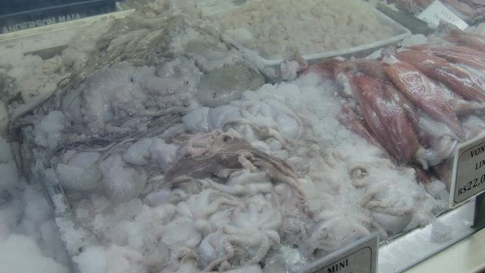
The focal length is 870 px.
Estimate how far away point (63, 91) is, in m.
1.680
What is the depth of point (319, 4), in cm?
211.1
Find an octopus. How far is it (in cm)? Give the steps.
Pixel: (128, 97)
Edge pixels: (64, 112), (196, 82)
Span in the image = sqrt((196 - 64)**2 + (112 - 82)**2) = 135 px
Real span ~ 25.7 cm
Distance from the camera = focal length * real span / span in the image = 870 * 25.7 / 135 = 165.6 cm
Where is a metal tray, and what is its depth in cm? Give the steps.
Pixel: (316, 58)
Edge pixels: (245, 58), (410, 35)
Span in the image = sqrt((410 - 245)**2 + (58 - 35)**2) = 167 px
Real span ~ 36.6 cm
Distance from the camera = focal length * real span / span in the image = 870 * 36.6 / 167 = 190.7 cm
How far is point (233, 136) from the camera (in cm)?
160.6
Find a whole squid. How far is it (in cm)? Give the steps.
Pixel: (389, 115)
Edge pixels: (361, 73), (412, 155)
Span in the image = sqrt((412 - 361)**2 + (155 - 73)**2) = 97 px
Real span ~ 19.2 cm
Distance from the camera = focal length * real span / span in the image = 870 * 19.2 / 97 = 172.2 cm
